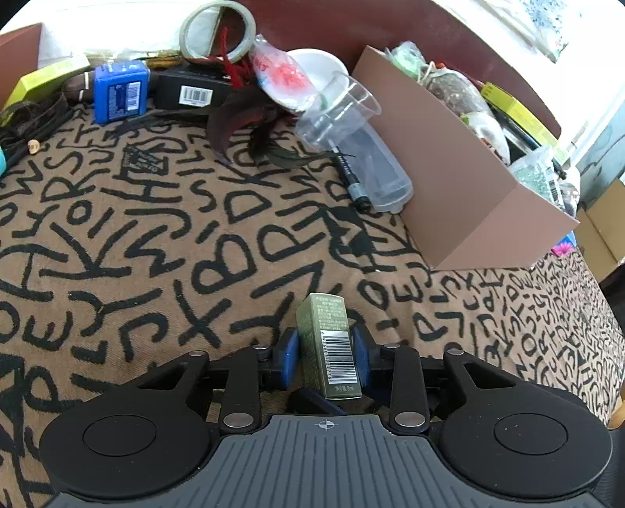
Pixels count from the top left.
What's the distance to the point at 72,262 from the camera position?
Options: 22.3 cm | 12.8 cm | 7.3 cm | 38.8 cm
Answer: 12.8 cm
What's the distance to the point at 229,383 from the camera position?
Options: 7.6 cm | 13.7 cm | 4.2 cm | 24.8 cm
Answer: 7.6 cm
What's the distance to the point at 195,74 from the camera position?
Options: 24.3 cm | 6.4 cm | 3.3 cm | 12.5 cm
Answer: 24.3 cm
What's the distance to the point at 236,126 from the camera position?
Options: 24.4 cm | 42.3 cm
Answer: 24.4 cm
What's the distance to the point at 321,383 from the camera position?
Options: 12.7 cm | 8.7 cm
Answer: 12.7 cm
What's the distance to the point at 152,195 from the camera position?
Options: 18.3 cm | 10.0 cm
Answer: 18.3 cm
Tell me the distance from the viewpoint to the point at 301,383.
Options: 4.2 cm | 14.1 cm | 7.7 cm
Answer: 14.1 cm
